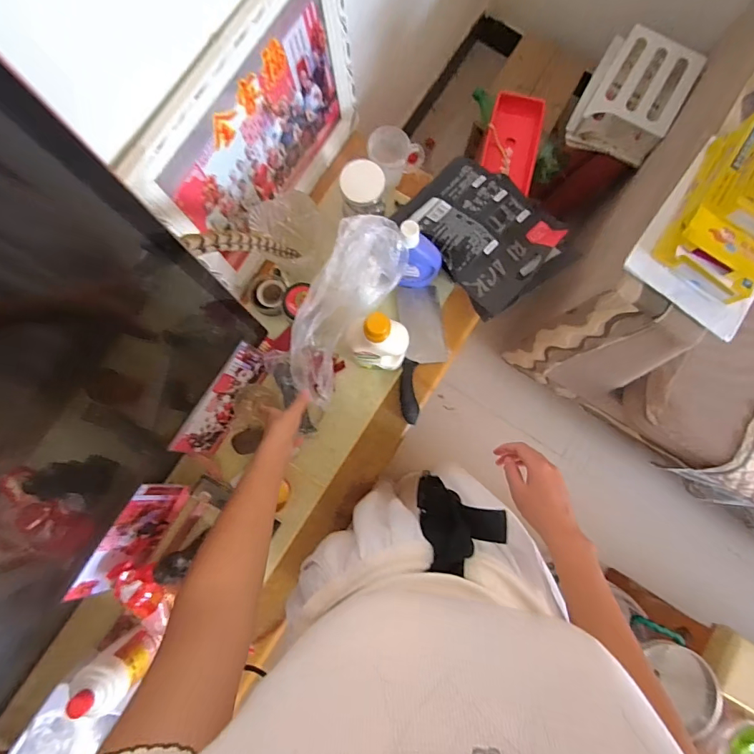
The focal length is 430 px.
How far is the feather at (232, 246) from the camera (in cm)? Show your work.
Opposite edges: (182, 243), (291, 248)
Real size ≈ 15.7 cm
Size in the image = sqrt((291 - 182)^2 + (248 - 243)^2) = 109 px
Distance = focal length * real size / size in the image = 430 * 15.7 / 109 = 61.9 cm
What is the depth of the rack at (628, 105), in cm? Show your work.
Opposite edges: (665, 36), (604, 154)
Real size ≈ 32.3 cm
Size in the image = sqrt((665 - 604)^2 + (154 - 36)^2) = 133 px
Distance = focal length * real size / size in the image = 430 * 32.3 / 133 = 104.4 cm
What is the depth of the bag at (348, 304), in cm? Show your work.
Opposite edges: (387, 218), (303, 393)
Real size ≈ 32.6 cm
Size in the image = sqrt((387 - 303)^2 + (393 - 218)^2) = 194 px
Distance = focal length * real size / size in the image = 430 * 32.6 / 194 = 72.3 cm
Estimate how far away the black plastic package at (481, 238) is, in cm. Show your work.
Opposite edges: (439, 173), (539, 285)
Real size ≈ 29.8 cm
Size in the image = sqrt((539 - 439)^2 + (285 - 173)^2) = 150 px
Distance = focal length * real size / size in the image = 430 * 29.8 / 150 = 85.4 cm
